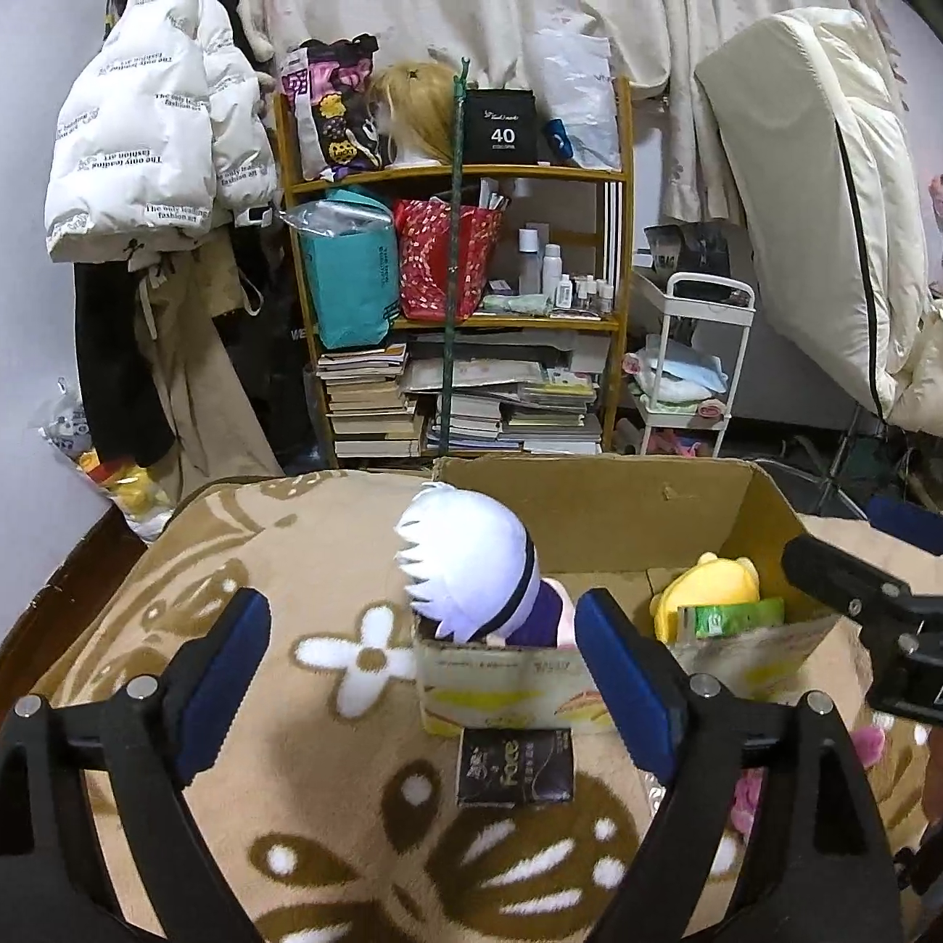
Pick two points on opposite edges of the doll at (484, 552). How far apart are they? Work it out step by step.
Real size ≈ 6.4 cm
Endpoints: (484, 494), (484, 643)
Size in pixels = 643 − 494 = 149 px
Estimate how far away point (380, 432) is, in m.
1.039
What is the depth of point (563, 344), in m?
0.952
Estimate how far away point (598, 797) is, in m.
0.193
